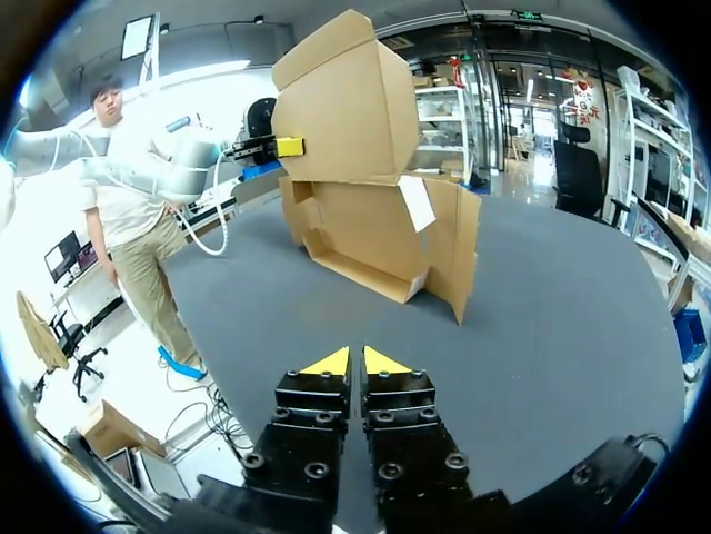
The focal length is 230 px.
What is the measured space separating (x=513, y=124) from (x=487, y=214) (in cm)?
596.4

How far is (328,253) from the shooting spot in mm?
396

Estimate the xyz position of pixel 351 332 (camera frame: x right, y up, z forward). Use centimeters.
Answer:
(-0.7, -6.8, 24.1)

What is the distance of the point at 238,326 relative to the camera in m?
0.271

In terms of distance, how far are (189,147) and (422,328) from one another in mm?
541

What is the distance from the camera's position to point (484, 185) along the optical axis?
231.9 centimetres

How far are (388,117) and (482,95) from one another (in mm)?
2660

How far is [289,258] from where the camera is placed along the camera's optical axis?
407 millimetres

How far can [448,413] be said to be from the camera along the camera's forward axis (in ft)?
0.482

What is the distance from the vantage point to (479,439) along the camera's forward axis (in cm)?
12.0

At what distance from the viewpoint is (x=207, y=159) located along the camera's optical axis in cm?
39.1

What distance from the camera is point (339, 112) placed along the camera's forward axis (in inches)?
7.77

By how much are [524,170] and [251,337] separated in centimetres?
560.6

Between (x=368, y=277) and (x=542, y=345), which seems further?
(x=368, y=277)

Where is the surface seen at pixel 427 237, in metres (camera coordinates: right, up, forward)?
(0.074, 0.032, 0.244)

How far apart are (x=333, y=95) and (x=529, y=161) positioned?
20.586 feet

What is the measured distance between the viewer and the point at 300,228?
41.3 cm

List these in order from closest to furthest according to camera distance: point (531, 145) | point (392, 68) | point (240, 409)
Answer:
1. point (392, 68)
2. point (240, 409)
3. point (531, 145)

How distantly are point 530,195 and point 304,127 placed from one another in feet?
12.015

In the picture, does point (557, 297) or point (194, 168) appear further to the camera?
point (194, 168)

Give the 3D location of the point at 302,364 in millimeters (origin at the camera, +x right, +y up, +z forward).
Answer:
(-54, -95, 212)

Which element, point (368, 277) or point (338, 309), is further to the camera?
point (368, 277)

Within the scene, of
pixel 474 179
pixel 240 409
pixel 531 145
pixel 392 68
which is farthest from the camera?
pixel 531 145
